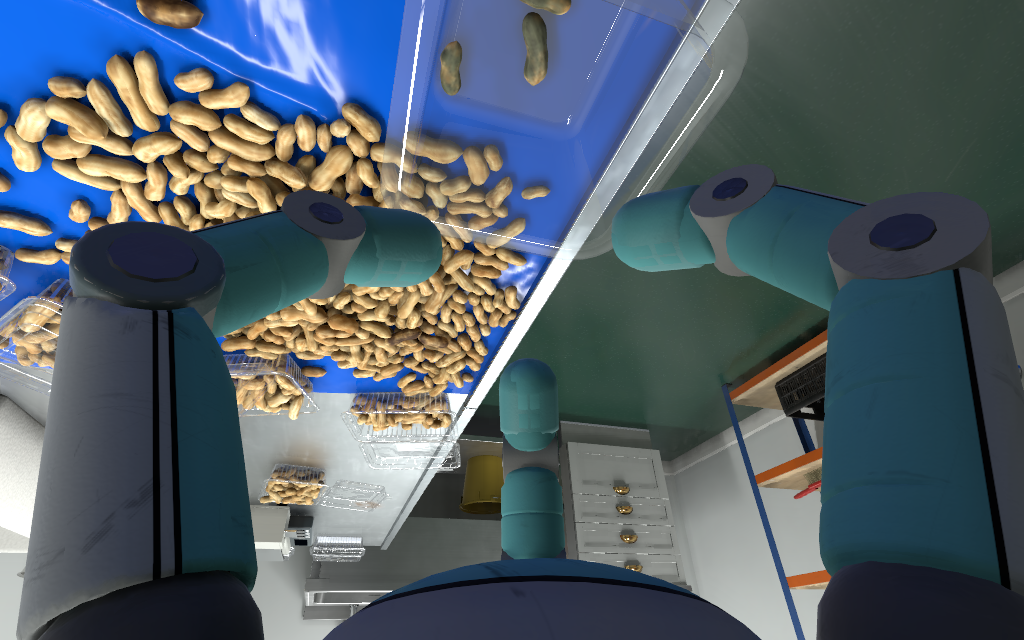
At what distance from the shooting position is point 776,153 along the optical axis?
139.0cm

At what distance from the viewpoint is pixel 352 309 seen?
1.782ft

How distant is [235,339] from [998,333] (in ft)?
2.166

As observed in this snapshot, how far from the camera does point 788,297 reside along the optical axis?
77.39 inches

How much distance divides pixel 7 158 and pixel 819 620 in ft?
1.909

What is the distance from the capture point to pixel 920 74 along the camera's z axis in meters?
1.211

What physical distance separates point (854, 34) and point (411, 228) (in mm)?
1424

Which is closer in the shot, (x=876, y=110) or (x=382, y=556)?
(x=876, y=110)

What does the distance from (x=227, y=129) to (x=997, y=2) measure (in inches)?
61.33

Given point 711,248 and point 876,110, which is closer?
point 711,248

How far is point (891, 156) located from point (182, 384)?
1.818 metres

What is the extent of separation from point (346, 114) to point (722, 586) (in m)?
3.441

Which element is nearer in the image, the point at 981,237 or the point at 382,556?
the point at 981,237

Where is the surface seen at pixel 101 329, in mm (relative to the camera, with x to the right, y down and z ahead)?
(-61, 1, 73)

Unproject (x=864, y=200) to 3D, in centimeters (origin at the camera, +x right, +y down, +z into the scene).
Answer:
(110.5, -37.5, 154.9)

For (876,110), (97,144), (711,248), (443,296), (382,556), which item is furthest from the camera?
(382,556)

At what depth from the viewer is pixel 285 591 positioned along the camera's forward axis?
2472 mm

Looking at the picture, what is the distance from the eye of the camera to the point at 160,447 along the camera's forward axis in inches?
2.51

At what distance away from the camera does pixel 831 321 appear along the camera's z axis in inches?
3.34

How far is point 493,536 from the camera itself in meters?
2.340

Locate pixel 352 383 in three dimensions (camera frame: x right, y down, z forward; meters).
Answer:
(-0.238, 0.095, 0.737)

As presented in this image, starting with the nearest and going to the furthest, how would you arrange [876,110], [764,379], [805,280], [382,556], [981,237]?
[981,237]
[805,280]
[876,110]
[382,556]
[764,379]

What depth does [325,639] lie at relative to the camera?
3.4 cm
